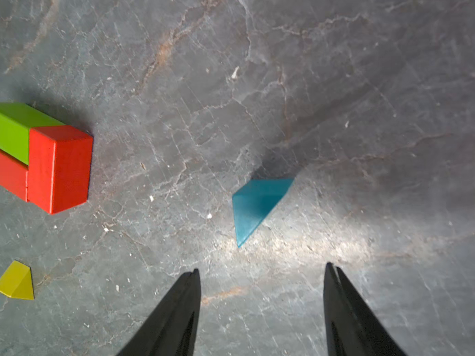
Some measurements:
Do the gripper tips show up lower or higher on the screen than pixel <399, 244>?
Lower
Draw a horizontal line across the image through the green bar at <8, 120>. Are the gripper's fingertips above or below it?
Below
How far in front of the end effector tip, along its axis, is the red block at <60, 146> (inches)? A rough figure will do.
Roughly 4 inches
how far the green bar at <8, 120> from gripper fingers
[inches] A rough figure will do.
Roughly 9 inches
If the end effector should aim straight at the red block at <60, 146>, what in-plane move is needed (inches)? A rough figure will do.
Left by 6 inches / up by 1 inch
